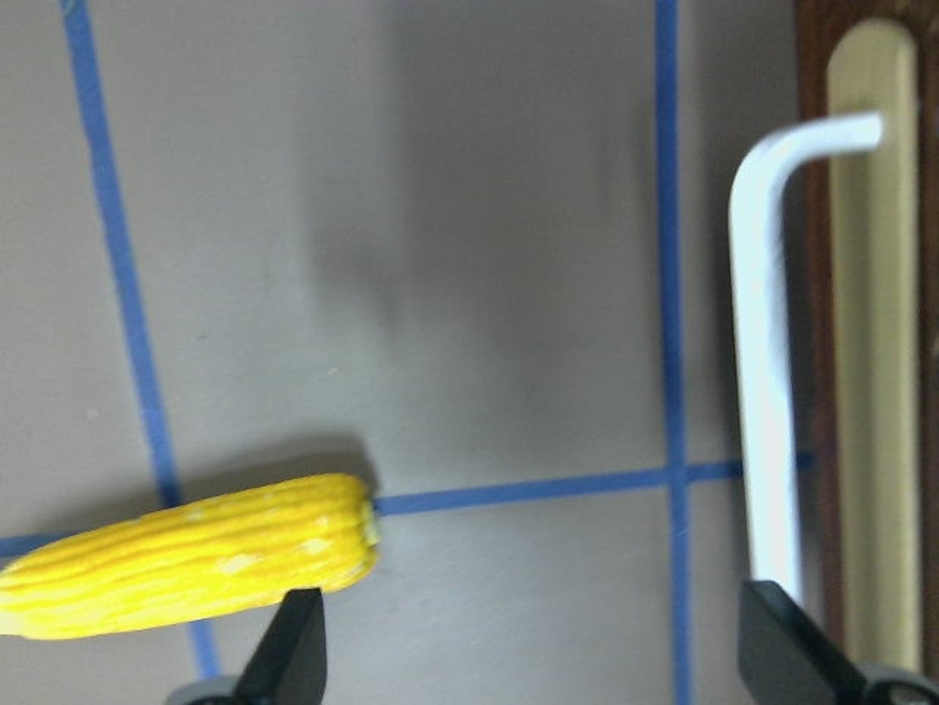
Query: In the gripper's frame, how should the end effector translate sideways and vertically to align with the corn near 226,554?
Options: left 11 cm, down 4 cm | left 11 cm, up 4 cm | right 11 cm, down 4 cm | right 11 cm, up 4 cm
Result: left 11 cm, down 4 cm
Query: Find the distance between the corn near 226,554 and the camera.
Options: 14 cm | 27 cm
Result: 27 cm
